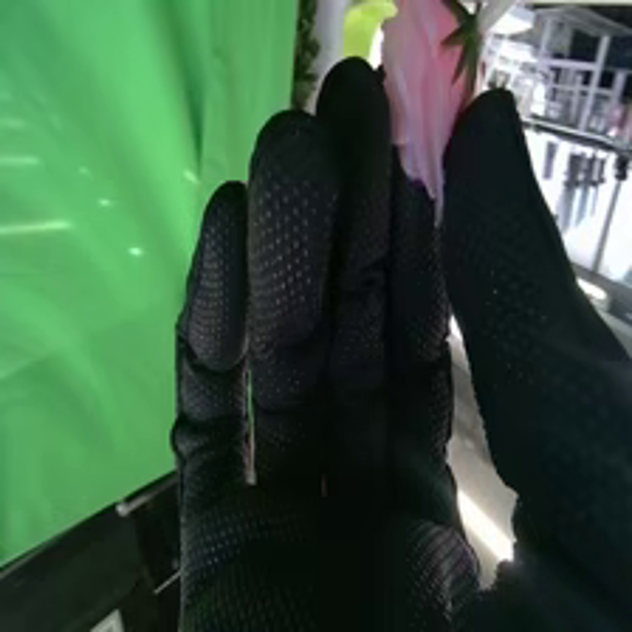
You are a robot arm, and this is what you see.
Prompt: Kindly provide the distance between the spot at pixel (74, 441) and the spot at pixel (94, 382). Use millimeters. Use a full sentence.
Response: Between the spot at pixel (74, 441) and the spot at pixel (94, 382), the distance is 136 mm.

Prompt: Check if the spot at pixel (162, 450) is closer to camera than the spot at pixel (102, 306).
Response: No

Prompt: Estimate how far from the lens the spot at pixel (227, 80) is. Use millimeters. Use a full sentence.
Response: The camera is separated from the spot at pixel (227, 80) by 1109 mm.

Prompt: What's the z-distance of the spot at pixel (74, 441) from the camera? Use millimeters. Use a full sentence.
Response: From the viewpoint of this photo, the spot at pixel (74, 441) is 1078 mm away.

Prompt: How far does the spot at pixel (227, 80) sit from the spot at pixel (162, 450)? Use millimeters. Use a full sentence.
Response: The distance of the spot at pixel (162, 450) from the spot at pixel (227, 80) is about 866 mm.

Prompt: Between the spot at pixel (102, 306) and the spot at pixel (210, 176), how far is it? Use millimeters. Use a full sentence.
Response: The distance separating the spot at pixel (210, 176) and the spot at pixel (102, 306) is roughly 426 mm.

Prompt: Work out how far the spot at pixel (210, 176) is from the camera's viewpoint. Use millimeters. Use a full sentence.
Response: Relative to the camera, the spot at pixel (210, 176) sits at a depth of 1152 mm.

